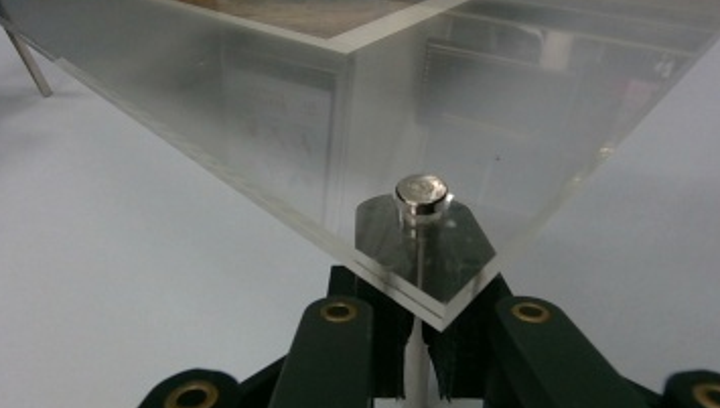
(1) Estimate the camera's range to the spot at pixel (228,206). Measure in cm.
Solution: Approx. 17.4 centimeters
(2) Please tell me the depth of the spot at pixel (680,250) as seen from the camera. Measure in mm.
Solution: Approx. 118 millimeters
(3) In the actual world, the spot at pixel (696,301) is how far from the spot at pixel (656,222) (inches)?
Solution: Approx. 1.0 inches
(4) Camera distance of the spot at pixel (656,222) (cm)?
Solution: Approx. 12.5 centimeters
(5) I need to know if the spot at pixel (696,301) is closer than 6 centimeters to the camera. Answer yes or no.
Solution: No
